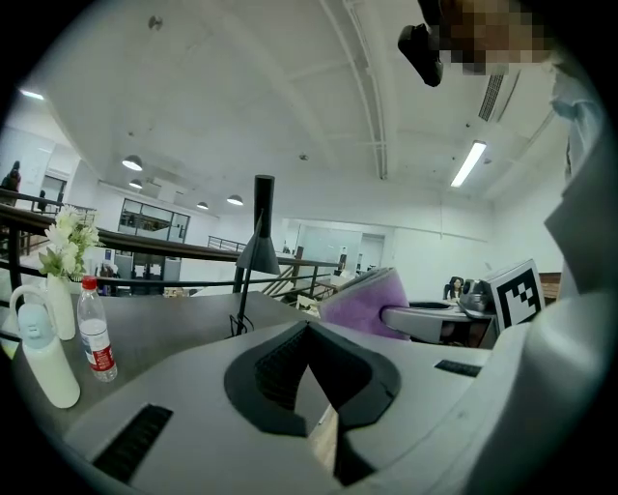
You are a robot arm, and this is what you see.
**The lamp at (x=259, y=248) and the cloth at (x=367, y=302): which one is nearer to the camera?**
The cloth

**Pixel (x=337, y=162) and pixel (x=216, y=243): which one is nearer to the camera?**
Pixel (x=337, y=162)

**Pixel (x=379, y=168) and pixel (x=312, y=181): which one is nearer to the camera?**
Pixel (x=379, y=168)

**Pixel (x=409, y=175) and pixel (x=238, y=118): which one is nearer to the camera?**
Pixel (x=238, y=118)

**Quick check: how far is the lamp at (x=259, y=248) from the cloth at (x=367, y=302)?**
0.30 m

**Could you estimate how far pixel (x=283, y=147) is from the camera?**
3.01 m

